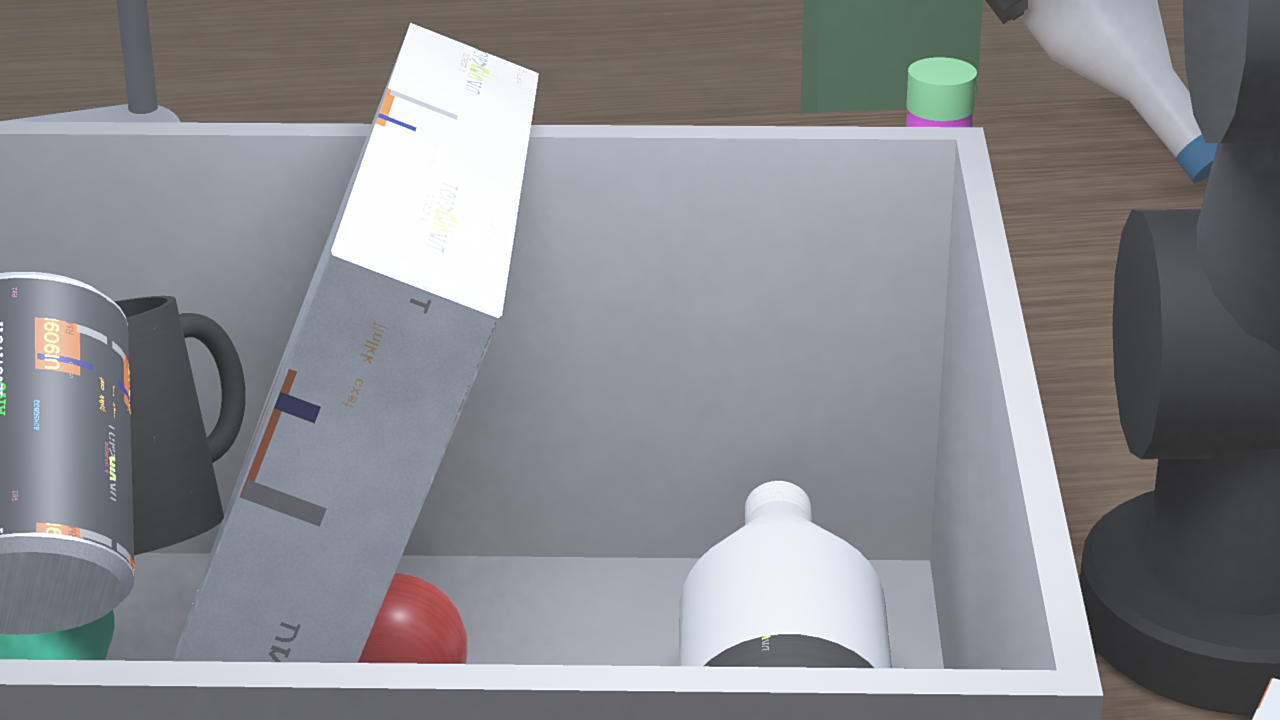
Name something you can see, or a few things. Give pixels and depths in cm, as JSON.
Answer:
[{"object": "box", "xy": [373, 366], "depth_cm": 85.9}]

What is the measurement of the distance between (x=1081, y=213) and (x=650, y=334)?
18.00 inches

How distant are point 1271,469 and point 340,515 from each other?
429 millimetres

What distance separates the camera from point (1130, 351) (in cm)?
113.2

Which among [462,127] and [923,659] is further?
[923,659]

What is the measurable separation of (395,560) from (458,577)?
1.127 feet

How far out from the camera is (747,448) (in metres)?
1.21

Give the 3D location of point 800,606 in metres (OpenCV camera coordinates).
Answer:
(0.064, 0.098, 1.055)

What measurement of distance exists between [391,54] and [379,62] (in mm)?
32

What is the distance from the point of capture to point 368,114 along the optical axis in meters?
3.61

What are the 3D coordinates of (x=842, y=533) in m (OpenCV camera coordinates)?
(0.094, 0.081, 1.231)

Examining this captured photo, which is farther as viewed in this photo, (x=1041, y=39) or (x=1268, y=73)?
(x=1041, y=39)

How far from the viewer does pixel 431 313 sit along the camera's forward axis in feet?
2.80

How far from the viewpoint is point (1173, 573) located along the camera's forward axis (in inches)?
45.57

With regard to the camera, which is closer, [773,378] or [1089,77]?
[773,378]

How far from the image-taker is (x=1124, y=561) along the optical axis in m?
1.18

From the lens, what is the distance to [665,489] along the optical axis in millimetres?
1221

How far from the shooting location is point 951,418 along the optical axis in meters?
1.14
